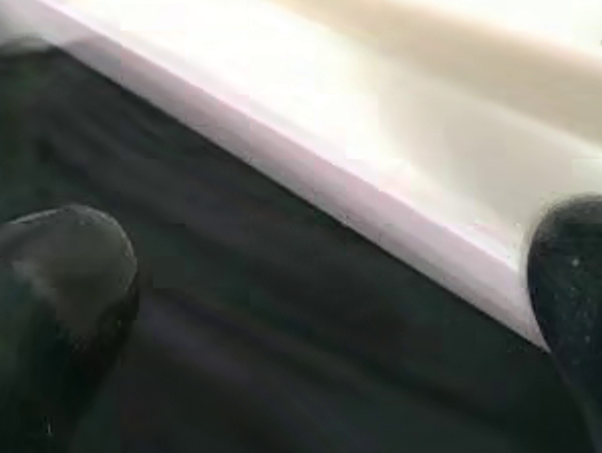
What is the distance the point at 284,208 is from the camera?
265 millimetres

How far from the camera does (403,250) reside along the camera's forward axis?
23.5 centimetres

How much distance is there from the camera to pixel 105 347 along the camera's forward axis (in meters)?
0.086

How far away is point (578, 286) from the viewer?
3.48 inches

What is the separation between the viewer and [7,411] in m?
0.064

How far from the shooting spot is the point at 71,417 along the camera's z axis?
7.5 cm

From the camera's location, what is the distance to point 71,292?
79 millimetres

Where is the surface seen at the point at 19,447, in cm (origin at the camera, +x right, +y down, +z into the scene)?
(-2.3, 1.8, 6.5)

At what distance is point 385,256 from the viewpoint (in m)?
0.238

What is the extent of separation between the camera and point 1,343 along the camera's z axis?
6.7 centimetres
